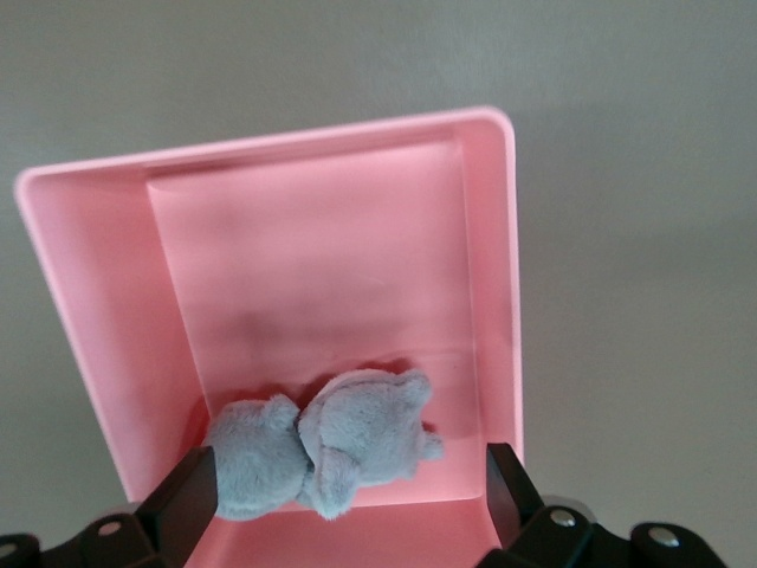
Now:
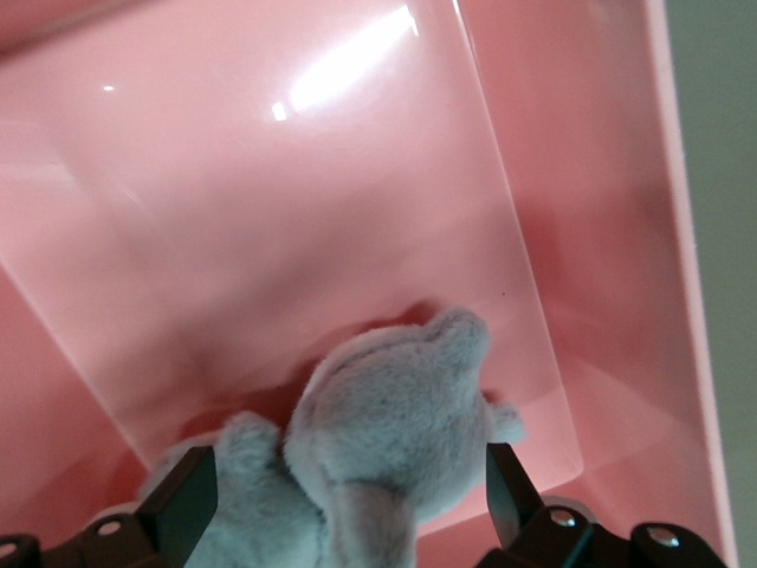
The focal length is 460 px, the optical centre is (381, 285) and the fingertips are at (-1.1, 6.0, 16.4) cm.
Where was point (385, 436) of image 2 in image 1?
[357, 430]
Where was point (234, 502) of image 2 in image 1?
[265, 443]
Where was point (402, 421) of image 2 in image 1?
[368, 425]
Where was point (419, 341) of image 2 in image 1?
[390, 384]
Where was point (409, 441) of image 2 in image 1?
[369, 436]
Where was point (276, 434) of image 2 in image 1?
[296, 413]
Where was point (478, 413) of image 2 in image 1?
[413, 433]
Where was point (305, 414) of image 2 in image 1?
[317, 406]
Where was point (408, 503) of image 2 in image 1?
[359, 468]
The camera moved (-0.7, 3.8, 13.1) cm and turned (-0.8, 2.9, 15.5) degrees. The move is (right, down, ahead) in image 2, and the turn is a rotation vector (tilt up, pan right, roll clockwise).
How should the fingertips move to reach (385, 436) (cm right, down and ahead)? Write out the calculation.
Same point in image 1: (357, 430)
Lens distortion: small, but the point shifts too little to triangulate reliably
Depth by eye ~ 15.9 cm
Right of the camera = (x - centre x) * depth / focal length = (385 - 381) * 15.9 / 460 = 0.1 cm
Down from the camera = (y - centre y) * depth / focal length = (436 - 285) * 15.9 / 460 = 5.2 cm
From the fingertips = (right, down, depth) - fingertips = (0.1, 5.2, 15.9) - (-1.1, 6.0, 16.4) = (1.2, -0.8, -0.5) cm
If I closed now, would that point be between the fingertips? yes
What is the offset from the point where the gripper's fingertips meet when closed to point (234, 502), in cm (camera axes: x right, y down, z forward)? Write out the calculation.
Same point in image 1: (265, 443)
Lens distortion: small
Corrected for the turn = (265, 443) rotated by (0.8, -2.9, -15.5) degrees = (287, 466)
Disparity in x = 287 - 234 = 53 px
Pixels from centre = 287 - 381 = -94 px
Depth = (focal length * move right - pixels from centre * move ahead) / disparity = (460 * (-0.7) - (-94) * 13.1) / 53 = (-322 - (-1231.4)) / 53 = 909.4 / 53 = 17.2 cm
Right of the camera = (x - centre x) * depth / focal length = (234 - 381) * 17.2 / 460 = -5.5 cm
Down from the camera = (y - centre y) * depth / focal length = (502 - 285) * 17.2 / 460 = 8.1 cm
From the fingertips = (right, down, depth) - fingertips = (-5.5, 8.1, 17.2) - (-1.1, 6.0, 16.4) = (-4.4, 2.1, 0.8) cm
If I closed now, would that point be between the fingertips? no
